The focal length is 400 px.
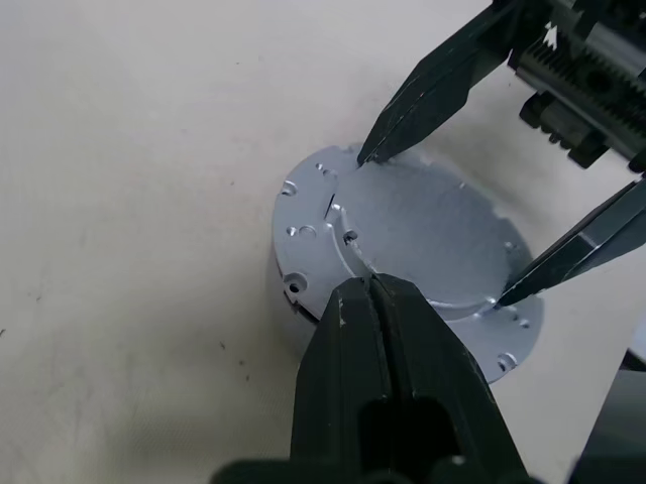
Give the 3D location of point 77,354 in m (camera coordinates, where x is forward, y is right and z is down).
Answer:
(0.122, -0.077, 0.034)

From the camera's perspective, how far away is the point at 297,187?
0.12 meters

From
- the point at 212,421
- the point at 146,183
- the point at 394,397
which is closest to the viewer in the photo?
the point at 394,397

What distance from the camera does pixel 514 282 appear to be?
0.399 feet

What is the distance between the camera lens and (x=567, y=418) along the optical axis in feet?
0.50

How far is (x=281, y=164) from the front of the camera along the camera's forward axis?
18.2 cm

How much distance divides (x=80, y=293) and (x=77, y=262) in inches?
0.47

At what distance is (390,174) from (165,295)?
0.288ft

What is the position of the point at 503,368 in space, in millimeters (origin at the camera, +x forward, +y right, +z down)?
(111, 50, 35)

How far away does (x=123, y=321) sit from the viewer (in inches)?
5.12

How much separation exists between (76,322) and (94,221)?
0.04 m

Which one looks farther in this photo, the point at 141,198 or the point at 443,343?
the point at 141,198

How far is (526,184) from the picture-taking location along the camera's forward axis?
216 mm

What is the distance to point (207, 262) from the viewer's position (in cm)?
14.8

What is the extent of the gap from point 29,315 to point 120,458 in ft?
0.18

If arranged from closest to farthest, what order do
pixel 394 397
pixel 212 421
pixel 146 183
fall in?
pixel 394 397, pixel 212 421, pixel 146 183

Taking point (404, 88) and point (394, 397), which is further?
point (404, 88)

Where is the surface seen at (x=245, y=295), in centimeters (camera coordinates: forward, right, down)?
(14.6, -2.9, 1.9)

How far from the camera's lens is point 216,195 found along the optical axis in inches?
6.47

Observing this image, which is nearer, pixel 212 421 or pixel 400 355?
pixel 400 355

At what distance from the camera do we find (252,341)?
5.41 inches

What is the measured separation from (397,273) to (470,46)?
3.20 inches

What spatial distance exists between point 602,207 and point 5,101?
0.739ft
